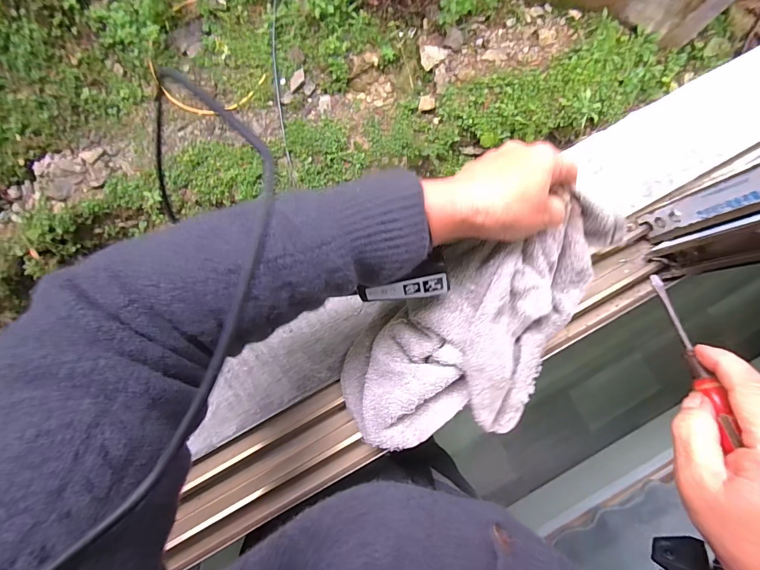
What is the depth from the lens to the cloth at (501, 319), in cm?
30.4
